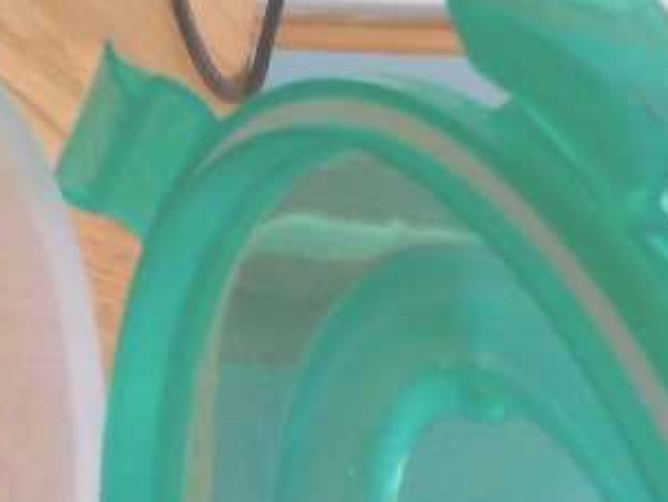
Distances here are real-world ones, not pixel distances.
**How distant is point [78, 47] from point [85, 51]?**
0.006 m

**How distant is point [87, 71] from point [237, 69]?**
0.179 m

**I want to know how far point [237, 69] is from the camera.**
0.650 m

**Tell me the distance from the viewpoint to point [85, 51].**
0.474 m

